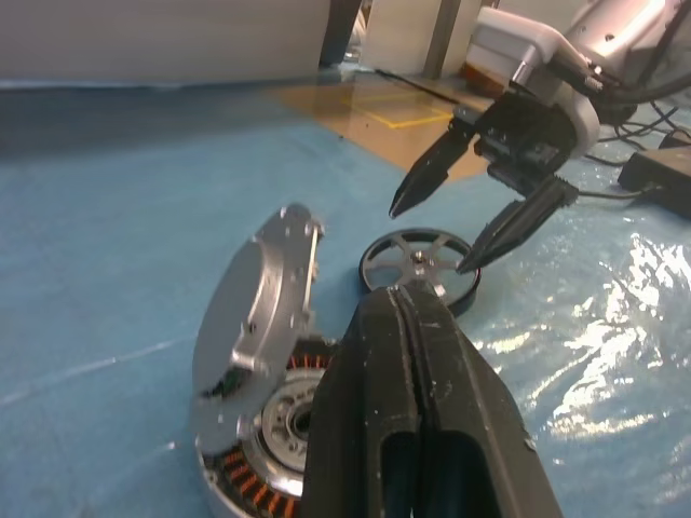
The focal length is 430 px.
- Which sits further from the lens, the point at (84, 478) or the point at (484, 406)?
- The point at (84, 478).
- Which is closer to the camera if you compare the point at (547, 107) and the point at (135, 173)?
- The point at (547, 107).
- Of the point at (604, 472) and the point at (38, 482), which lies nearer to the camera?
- The point at (38, 482).
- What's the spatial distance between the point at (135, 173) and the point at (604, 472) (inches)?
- Roughly 16 inches.
